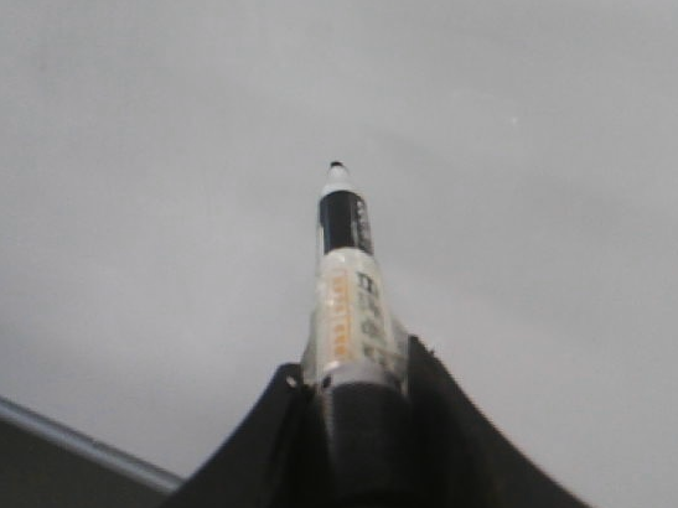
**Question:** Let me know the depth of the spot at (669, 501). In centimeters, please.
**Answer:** 29 cm.

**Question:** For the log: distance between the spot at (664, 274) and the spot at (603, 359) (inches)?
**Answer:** approx 2 in

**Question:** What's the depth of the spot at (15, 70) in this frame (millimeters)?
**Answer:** I'd estimate 328 mm.

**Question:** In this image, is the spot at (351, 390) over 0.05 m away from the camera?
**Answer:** Yes

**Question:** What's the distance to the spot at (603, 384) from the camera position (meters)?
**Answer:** Its depth is about 0.28 m.

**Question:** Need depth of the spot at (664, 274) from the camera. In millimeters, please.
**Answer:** Roughly 251 mm from the viewpoint.

